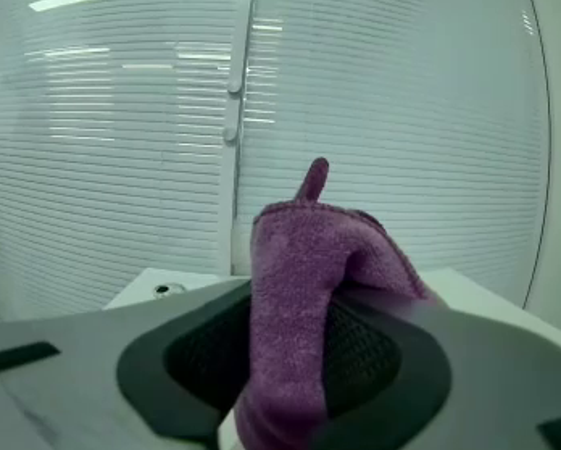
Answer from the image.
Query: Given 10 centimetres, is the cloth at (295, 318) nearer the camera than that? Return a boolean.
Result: True
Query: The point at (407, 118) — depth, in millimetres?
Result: Roughly 544 millimetres.
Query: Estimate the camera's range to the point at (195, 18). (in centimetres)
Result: Roughly 43.4 centimetres.
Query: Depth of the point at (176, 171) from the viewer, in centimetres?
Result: Roughly 53.7 centimetres.
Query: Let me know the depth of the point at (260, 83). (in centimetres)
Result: Roughly 49.9 centimetres.
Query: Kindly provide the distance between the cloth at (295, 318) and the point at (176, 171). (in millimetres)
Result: Roughly 540 millimetres.
